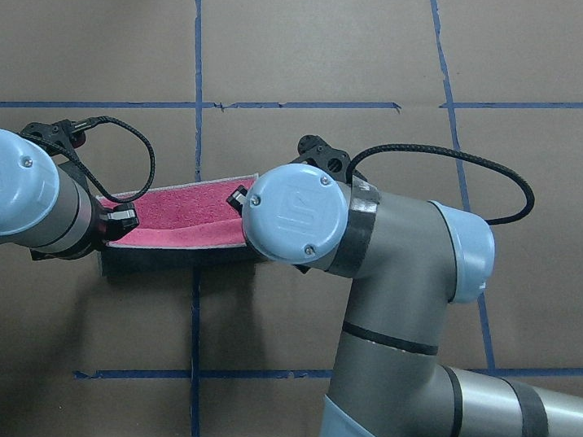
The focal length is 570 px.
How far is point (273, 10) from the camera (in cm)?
96.5
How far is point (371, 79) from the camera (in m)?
0.92
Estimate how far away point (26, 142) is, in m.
0.42
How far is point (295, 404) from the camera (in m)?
0.74
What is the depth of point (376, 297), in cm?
43.9
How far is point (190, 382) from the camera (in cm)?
75.2
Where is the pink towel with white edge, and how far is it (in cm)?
(199, 214), 82.7 cm
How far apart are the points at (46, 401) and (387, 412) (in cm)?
48.5
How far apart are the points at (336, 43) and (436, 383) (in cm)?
63.1
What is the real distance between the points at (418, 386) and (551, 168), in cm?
58.8
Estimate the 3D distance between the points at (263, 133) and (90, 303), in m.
0.36
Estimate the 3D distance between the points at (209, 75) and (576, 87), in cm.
58.8
